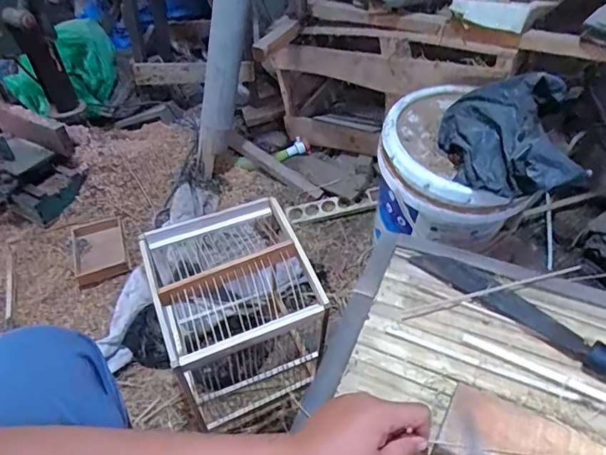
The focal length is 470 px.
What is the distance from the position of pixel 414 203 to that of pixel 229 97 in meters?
0.74

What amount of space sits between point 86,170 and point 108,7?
0.77m

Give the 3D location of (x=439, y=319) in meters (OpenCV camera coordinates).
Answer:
(0.175, 0.118, 0.600)

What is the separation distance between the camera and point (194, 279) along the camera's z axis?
0.64 m

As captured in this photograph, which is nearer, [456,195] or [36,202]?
[456,195]

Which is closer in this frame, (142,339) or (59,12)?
(142,339)

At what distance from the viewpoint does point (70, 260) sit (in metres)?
1.14

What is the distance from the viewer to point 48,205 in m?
1.14

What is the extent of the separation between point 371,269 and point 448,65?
590 mm

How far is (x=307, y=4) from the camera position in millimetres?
1130

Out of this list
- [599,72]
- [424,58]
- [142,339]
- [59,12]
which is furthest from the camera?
[59,12]

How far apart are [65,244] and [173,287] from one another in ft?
2.09

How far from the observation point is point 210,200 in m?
1.19

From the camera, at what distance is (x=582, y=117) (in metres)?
1.36

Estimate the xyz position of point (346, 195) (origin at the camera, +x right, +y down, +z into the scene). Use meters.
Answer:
(0.115, -0.087, 1.252)

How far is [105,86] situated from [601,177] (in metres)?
1.49

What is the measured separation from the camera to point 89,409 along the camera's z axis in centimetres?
41.8

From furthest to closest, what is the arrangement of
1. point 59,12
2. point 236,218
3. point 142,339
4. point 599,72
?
point 59,12 → point 599,72 → point 142,339 → point 236,218

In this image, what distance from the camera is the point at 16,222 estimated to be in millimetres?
1185

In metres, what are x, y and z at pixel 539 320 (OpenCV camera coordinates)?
(0.298, 0.117, 0.591)

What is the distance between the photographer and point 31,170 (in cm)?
110.1

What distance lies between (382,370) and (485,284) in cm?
18.6

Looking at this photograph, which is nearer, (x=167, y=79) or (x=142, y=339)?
(x=142, y=339)
